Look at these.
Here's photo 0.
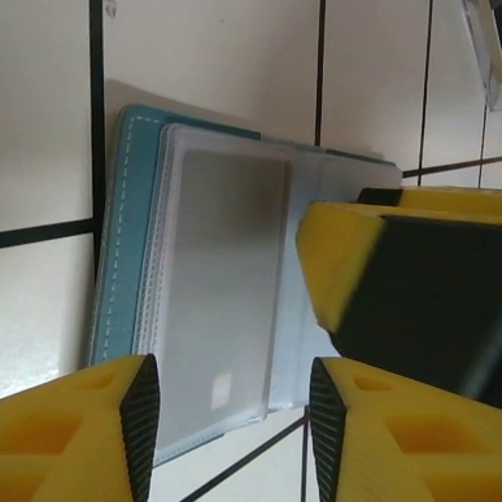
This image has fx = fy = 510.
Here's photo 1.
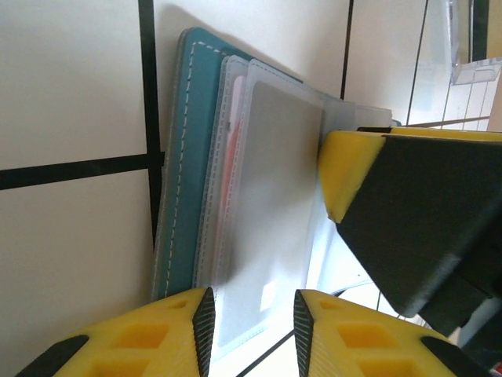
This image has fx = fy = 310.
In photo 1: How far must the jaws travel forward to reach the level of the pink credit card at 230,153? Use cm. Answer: Roughly 1.6 cm.
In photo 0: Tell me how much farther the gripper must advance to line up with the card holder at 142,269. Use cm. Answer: About 4.5 cm along the axis.
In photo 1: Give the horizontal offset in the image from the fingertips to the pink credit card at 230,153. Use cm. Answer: 0.7 cm to the left, approximately.
